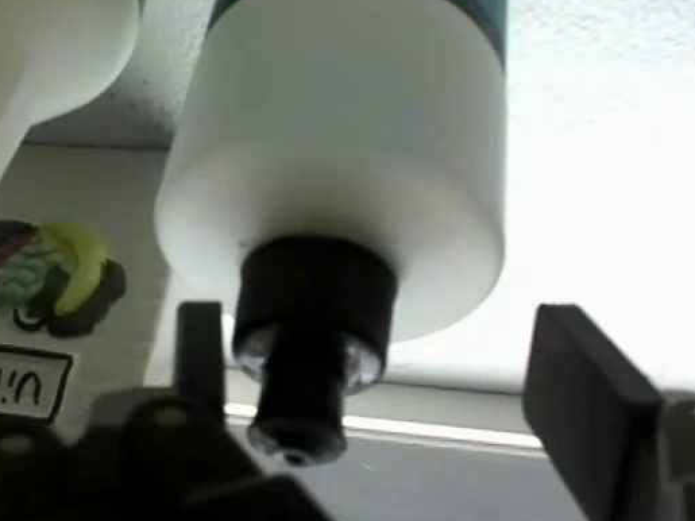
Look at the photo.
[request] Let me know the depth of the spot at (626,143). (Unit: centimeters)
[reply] It's roughly 40 centimeters from the lens.
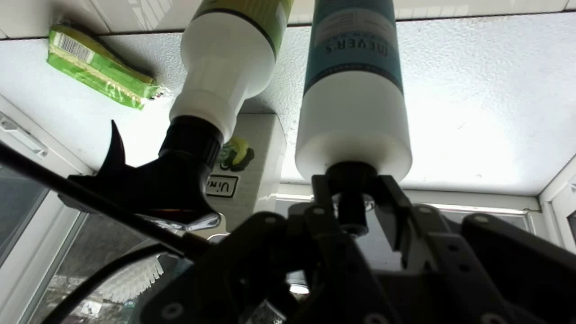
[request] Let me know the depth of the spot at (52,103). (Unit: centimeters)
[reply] It's roughly 52 centimeters from the lens.
